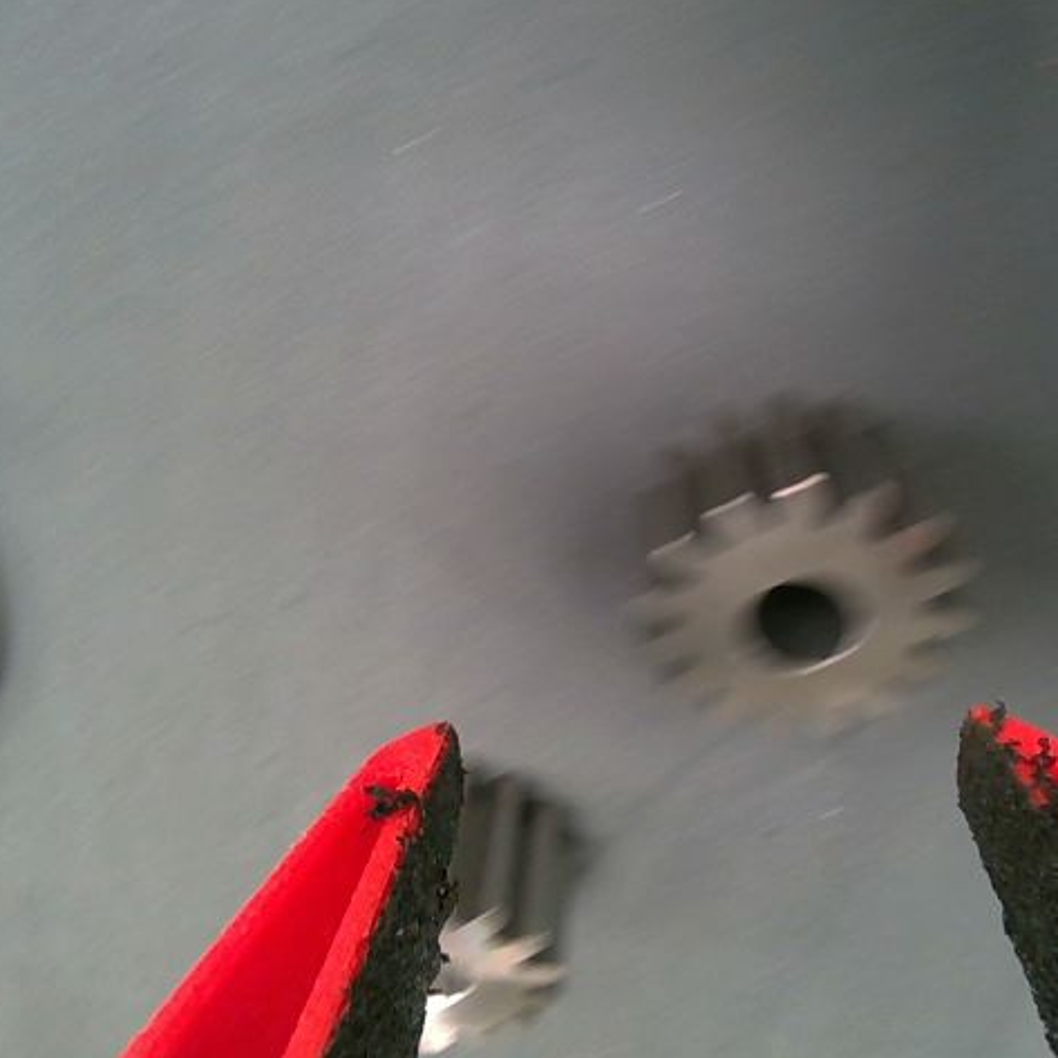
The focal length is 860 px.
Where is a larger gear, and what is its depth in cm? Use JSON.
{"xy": [799, 602], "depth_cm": 12.1}
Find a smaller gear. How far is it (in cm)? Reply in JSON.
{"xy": [511, 868], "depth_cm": 15.5}
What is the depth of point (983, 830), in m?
0.089
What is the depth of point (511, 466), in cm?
13.0
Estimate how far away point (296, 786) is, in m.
0.168
